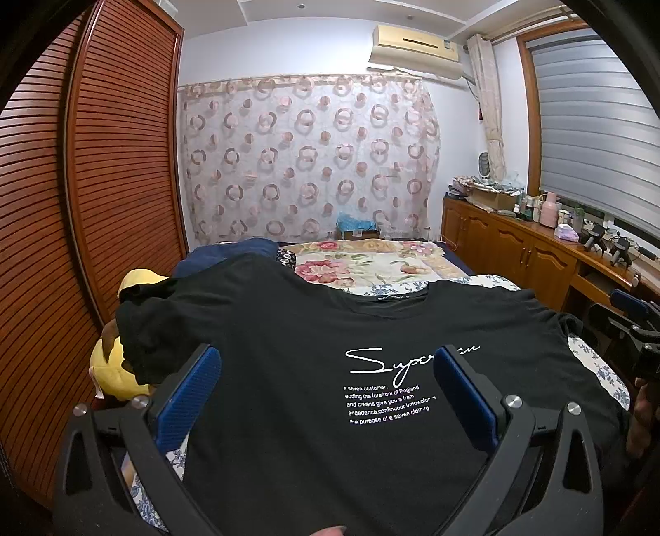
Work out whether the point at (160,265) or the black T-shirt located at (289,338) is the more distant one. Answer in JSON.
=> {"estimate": "point at (160,265)"}
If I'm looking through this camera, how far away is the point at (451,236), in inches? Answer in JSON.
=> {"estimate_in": 83.9}
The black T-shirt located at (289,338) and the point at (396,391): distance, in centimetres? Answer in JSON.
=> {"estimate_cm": 13.6}
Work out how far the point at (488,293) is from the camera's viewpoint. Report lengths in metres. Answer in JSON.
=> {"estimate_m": 0.418}
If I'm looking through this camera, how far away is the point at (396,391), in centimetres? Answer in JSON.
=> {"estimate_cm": 25.6}
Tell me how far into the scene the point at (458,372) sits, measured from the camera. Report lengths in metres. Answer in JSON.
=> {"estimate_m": 0.085}
